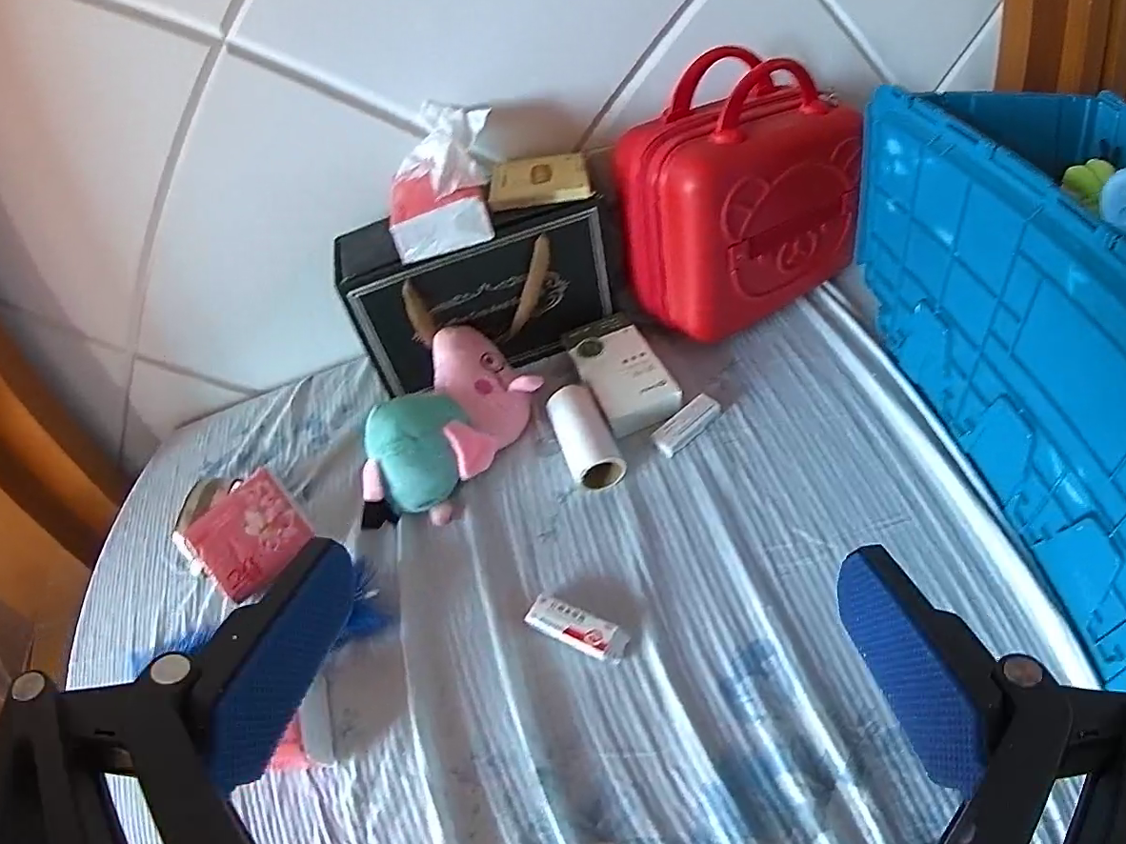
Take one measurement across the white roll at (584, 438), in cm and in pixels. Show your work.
Actual span ≈ 10.4 cm
Edges: (561, 386), (606, 488)
Apparent span = √((606 − 561)² + (488 − 386)²) = 111 px
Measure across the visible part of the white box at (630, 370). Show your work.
Actual span ≈ 7.5 cm
Edges: (594, 394), (655, 354)
Apparent span = √((655 − 594)² + (394 − 354)²) = 73 px
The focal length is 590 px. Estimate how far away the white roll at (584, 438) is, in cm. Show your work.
Depth = focal length × actual span / apparent span = 590 × 10.4 / 111 = 55.3 cm
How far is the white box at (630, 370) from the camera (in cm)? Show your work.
Depth = focal length × actual span / apparent span = 590 × 7.5 / 73 = 60.6 cm
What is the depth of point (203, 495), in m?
0.499
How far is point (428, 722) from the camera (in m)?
0.382
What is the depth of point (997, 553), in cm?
40.2
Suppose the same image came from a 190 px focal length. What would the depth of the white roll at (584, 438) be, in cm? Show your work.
Depth = focal length × actual span / apparent span = 190 × 10.4 / 111 = 17.8 cm
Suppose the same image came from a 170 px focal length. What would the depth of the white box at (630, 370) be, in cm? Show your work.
Depth = focal length × actual span / apparent span = 170 × 7.5 / 73 = 17.5 cm
